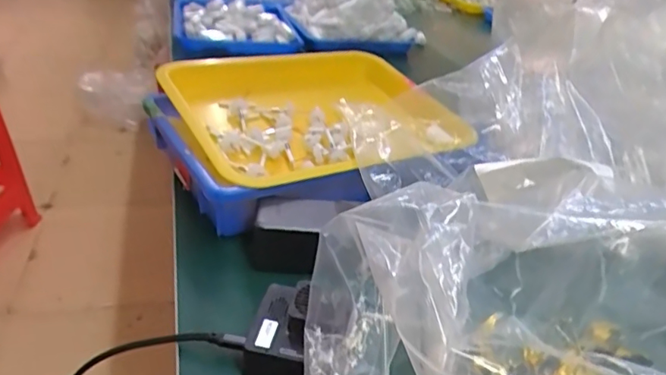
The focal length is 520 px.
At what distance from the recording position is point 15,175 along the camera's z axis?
1.546 m

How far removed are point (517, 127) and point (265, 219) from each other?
29.6 cm

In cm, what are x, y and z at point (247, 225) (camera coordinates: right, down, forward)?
(-8.2, 3.6, 50.2)

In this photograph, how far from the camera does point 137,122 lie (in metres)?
2.163

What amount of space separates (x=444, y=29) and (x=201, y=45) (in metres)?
0.739

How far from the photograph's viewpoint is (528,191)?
377mm

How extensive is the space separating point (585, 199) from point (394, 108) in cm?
32.0

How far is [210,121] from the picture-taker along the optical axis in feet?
2.290

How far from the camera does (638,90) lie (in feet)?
1.831

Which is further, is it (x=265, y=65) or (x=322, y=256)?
(x=265, y=65)

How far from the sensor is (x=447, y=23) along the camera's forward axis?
1.448 metres

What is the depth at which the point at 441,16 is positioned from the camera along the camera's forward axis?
4.682ft

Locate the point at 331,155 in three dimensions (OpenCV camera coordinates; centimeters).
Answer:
(-0.2, -3.4, 57.0)

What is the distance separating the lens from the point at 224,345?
1.272 feet

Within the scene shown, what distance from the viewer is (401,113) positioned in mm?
608

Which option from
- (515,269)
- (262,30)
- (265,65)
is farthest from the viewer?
(262,30)

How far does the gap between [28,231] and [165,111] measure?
4.063 ft

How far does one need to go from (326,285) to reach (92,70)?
221.9 cm

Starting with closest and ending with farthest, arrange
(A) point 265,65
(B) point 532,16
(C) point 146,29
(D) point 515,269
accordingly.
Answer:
1. (D) point 515,269
2. (A) point 265,65
3. (B) point 532,16
4. (C) point 146,29

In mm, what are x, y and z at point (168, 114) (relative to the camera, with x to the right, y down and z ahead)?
(-203, -90, 642)

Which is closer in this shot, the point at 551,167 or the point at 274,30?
the point at 551,167

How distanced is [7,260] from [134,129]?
2.572 ft

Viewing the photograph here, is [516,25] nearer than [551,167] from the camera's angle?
No
